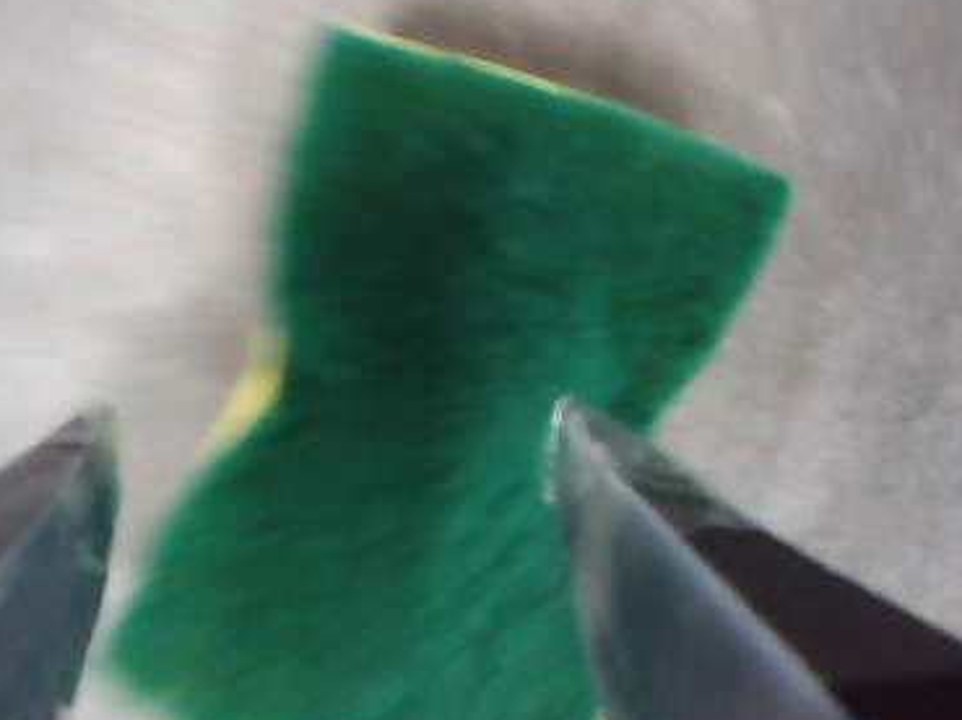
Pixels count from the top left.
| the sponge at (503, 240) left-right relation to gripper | right |
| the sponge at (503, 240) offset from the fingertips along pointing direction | 3.2 centimetres |
